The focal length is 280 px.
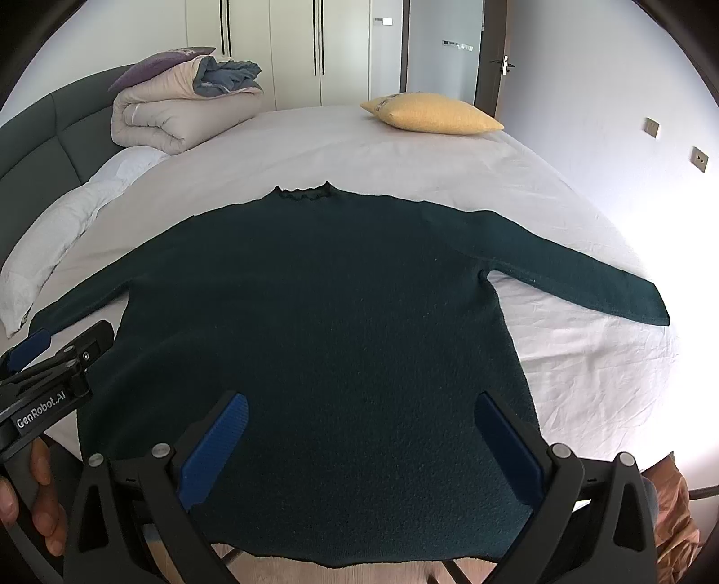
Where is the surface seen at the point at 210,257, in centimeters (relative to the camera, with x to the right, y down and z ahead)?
(-18.2, -6.5, 29.8)

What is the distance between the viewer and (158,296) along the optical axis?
0.843ft

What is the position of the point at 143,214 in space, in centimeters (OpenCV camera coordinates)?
(-49.5, -22.0, 46.2)

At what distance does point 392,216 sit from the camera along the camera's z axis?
1.132 ft

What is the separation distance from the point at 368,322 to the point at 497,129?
945 mm

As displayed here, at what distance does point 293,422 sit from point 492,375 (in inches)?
5.90

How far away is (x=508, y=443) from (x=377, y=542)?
111 mm

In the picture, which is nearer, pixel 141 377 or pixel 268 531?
pixel 268 531

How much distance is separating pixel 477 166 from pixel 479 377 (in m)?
0.547

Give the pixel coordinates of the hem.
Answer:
[360,557]

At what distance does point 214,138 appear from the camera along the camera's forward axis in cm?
96.1

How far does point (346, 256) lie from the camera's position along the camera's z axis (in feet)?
0.944

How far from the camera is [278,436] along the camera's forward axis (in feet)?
0.549

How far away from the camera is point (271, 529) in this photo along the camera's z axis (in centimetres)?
12.5

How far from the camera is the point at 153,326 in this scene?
22.8 centimetres

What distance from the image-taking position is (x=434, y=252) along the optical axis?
0.290 m

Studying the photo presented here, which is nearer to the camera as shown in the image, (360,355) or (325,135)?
(360,355)

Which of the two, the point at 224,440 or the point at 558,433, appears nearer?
the point at 224,440
